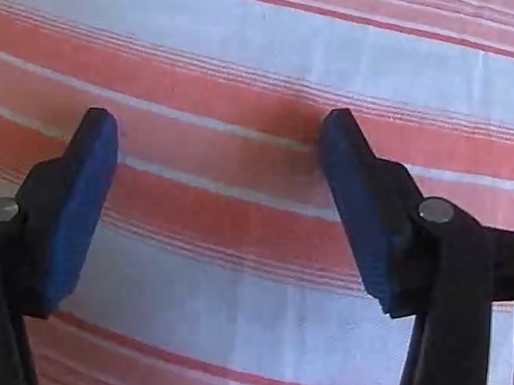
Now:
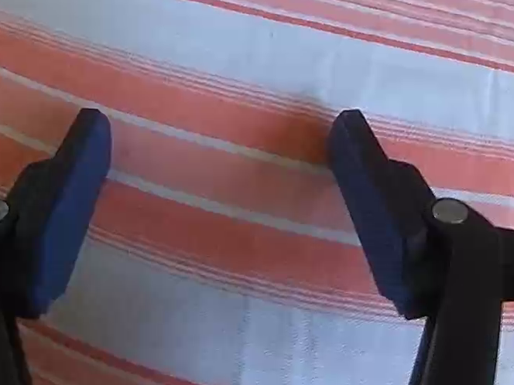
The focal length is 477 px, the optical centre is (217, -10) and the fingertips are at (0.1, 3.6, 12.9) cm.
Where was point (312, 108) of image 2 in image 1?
[305, 90]
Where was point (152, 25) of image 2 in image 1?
[149, 9]
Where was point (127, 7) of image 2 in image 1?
out of view
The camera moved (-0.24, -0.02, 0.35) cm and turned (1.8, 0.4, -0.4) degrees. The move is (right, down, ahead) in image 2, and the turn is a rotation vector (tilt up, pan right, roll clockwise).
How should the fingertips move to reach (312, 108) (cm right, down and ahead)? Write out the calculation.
Same point in image 1: (305, 90)
Lens distortion: small
Corrected for the turn = (305, 90) rotated by (-1.8, -0.4, 0.4) degrees = (301, 106)
Shift in x = 301 - 312 = -11 px
Pixels from centre = 301 - 217 = 84 px
Depth = (focal length · move right - pixels from centre · move ahead) / shift = (477 · (-0.24) - 84 · 0.35) / (-11) = (-114.48 - 29.4) / (-11) = -143.88 / (-11) = 13.1 cm
Right of the camera = (x - centre x) · depth / focal length = (312 - 217) · 13.1 / 477 = 2.6 cm
Down from the camera = (y - centre y) · depth / focal length = (108 - (-10)) · 13.1 / 477 = 3.2 cm
From the fingertips = (right, down, depth) - fingertips = (2.6, 3.2, 13.1) - (0.1, 3.6, 12.9) = (2.5, -0.4, 0.2) cm
Between the fingers? maybe
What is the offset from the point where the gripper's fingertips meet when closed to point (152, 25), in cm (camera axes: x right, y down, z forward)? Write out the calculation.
Same point in image 1: (149, 9)
Lens distortion: small
Corrected for the turn = (149, 9) rotated by (-1.8, -0.4, 0.4) degrees = (145, 24)
Shift in x = 145 - 152 = -7 px, too small to triangulate
Depth by eye ≈ 13.8 cm
Right of the camera = (x - centre x) · depth / focal length = (152 - 217) · 13.8 / 477 = -1.9 cm
Down from the camera = (y - centre y) · depth / focal length = (25 - (-10)) · 13.8 / 477 = 1.0 cm
From the fingertips = (right, down, depth) - fingertips = (-1.9, 1.0, 13.8) - (0.1, 3.6, 12.9) = (-2.0, -2.6, 0.9) cm
Between the fingers? no
